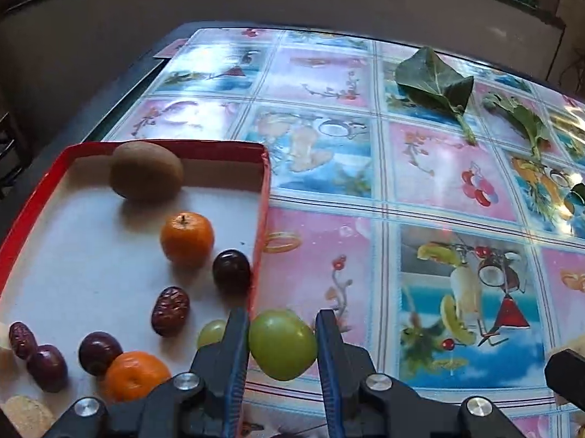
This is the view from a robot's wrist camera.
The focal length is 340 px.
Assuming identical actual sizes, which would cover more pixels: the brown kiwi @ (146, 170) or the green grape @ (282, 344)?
the green grape
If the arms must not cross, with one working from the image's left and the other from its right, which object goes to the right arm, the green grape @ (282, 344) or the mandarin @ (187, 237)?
the green grape
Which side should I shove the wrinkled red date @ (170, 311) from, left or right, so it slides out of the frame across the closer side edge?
right
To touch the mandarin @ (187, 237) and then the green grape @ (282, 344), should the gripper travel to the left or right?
right
